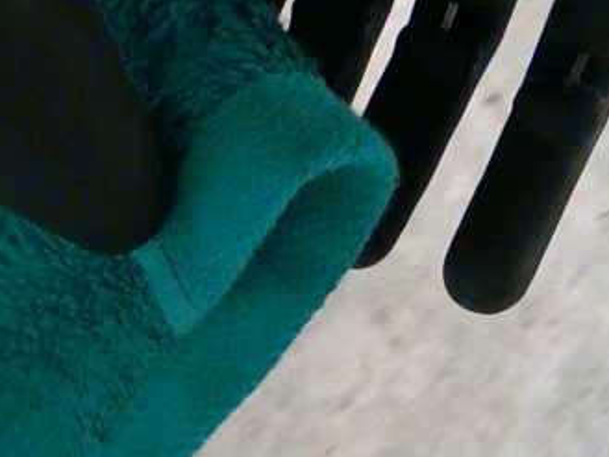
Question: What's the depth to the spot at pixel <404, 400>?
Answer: approximately 545 mm

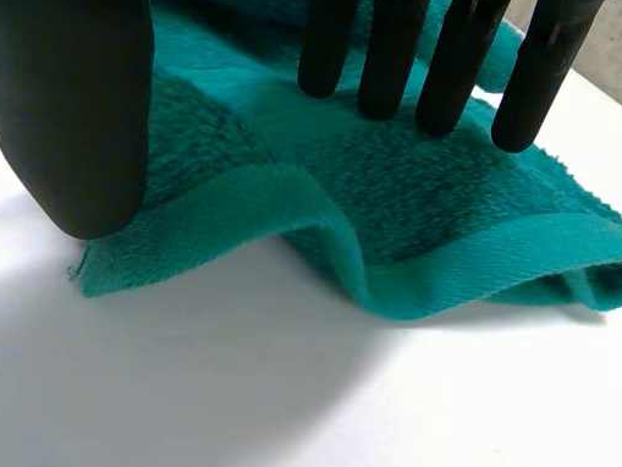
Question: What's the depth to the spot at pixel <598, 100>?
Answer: approximately 544 mm

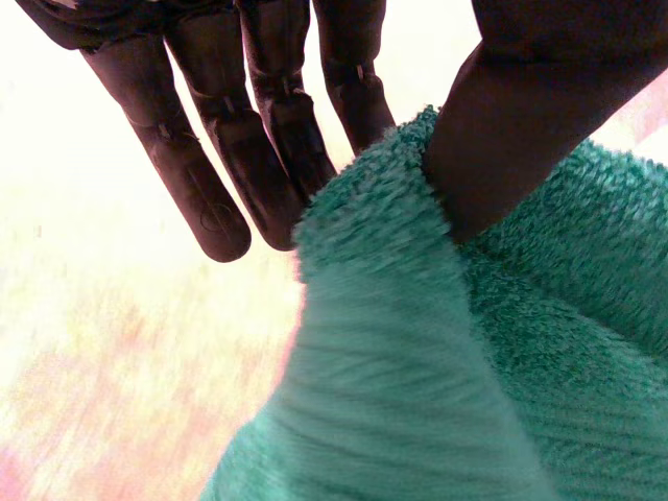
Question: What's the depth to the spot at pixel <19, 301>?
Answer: approximately 489 mm

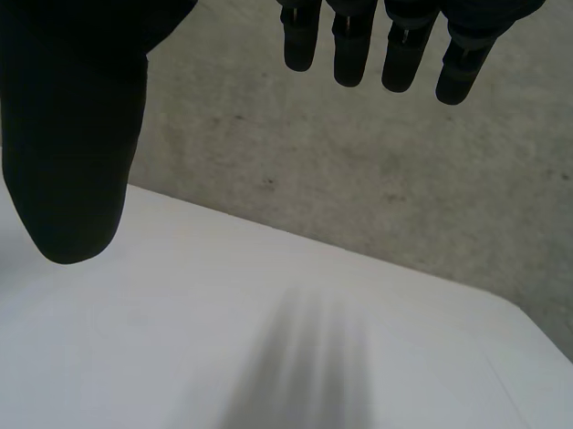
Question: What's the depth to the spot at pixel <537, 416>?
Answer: approximately 313 mm

